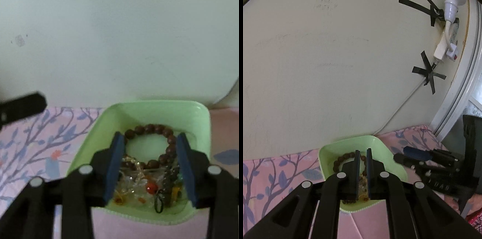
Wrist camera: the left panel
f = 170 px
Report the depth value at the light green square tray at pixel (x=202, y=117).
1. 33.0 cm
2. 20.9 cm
2
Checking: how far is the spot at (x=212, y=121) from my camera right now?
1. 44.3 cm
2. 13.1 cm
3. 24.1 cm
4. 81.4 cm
3
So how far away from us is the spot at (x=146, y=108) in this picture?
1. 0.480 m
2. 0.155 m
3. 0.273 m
3
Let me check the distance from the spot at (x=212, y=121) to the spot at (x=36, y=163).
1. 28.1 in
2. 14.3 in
2
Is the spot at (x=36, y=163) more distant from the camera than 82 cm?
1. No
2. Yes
1
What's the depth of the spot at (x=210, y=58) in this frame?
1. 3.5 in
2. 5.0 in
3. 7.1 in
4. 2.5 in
3
